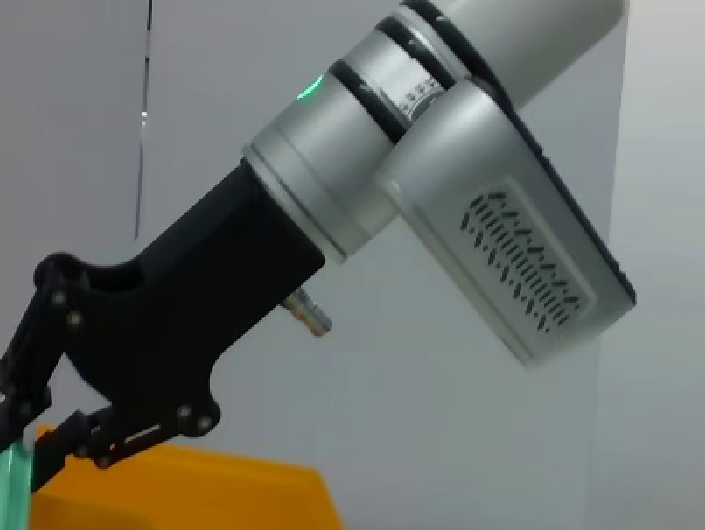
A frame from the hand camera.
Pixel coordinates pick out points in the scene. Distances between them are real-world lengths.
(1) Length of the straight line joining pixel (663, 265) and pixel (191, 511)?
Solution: About 2160 mm
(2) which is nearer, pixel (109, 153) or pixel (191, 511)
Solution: Pixel (191, 511)
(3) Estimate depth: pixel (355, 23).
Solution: About 879 mm
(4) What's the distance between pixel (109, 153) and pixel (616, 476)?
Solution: About 1958 mm
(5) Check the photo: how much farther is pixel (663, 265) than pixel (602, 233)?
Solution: About 1690 mm
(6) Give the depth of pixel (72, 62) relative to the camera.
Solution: About 791 mm
